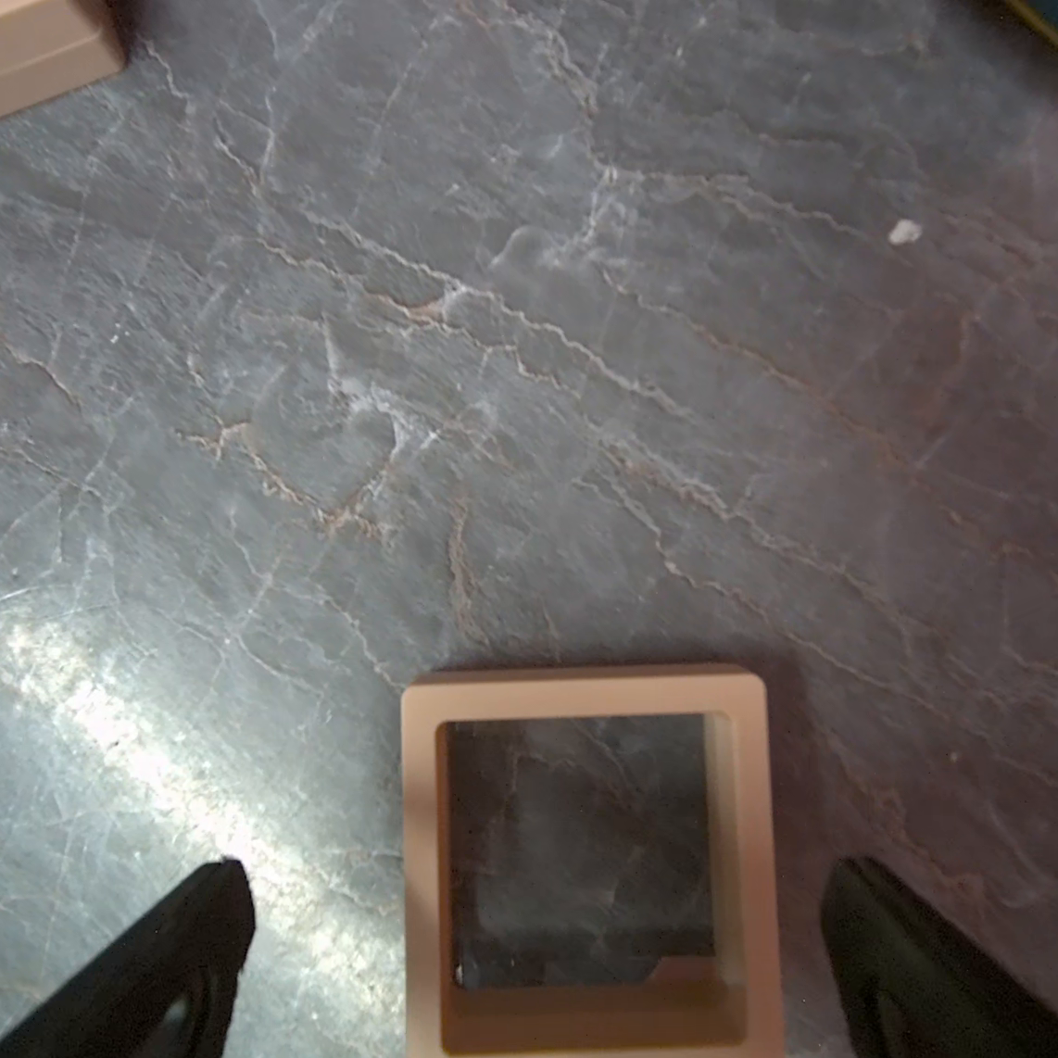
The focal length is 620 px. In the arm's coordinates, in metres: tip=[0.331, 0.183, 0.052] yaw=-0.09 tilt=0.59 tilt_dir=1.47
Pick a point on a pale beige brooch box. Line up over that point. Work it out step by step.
Pale beige brooch box: at (587, 879)
Spot straight below the gripper: (529, 819)
Error right in the picture ≈ 0.013 m
Error up in the picture ≈ -0.012 m
Picture right, in the arm's axes = (cos(yaw), sin(yaw)) = (cos(-0.09), sin(-0.09)) = (0.996, -0.090)
Picture up, in the arm's axes = (-sin(yaw), cos(yaw)) = (0.090, 0.996)
Move = error right * picture right + error up * picture up = 0.013 * (0.996, -0.090) + (-0.012) * (0.090, 0.996) = (0.012, -0.013) m
Target = tip + move = (0.331, 0.183) + (0.012, -0.013) = (0.343, 0.170) m
Length of the move = sqrt(0.012^2 + (-0.013)^2) = 0.018 m
Lined up already (within 0.02 m)? 0.018 < 0.02, so yes
